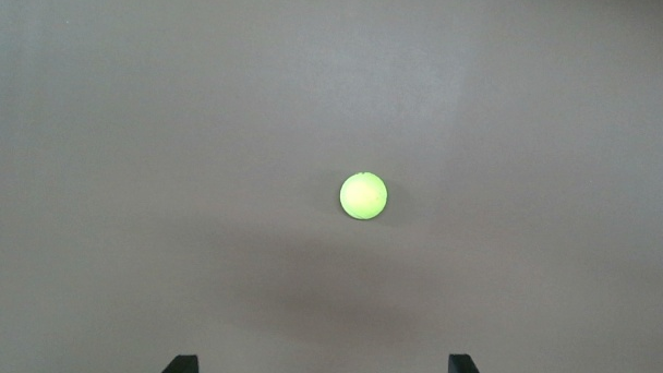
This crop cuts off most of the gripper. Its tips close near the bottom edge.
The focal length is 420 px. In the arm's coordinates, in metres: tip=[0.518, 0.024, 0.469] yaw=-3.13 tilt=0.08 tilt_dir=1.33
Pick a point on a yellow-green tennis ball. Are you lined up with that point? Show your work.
Yellow-green tennis ball: at (364, 192)
Where the gripper would land: (350, 198)
Offset right in the picture ≈ 0.019 m
Offset up in the picture ≈ 0.007 m
Picture right, in the arm's axes = (cos(yaw), sin(yaw)) = (cos(-3.13), sin(-3.13)) = (-1.000, -0.012)
Picture up, in the arm's axes = (-sin(yaw), cos(yaw)) = (0.012, -1.000)
Move = offset right × picture right + offset up × picture up = 0.019 × (-1.000, -0.012) + 0.007 × (0.012, -1.000) = (-0.019, -0.007) m
Target = tip + move = (0.518, 0.024) + (-0.019, -0.007) = (0.499, 0.017) m
Distance to move = √((-0.019)² + (-0.007)²) = 0.02025 m
Lined up (within 0.02 m)? 0.02025 ≥ 0.02, so no
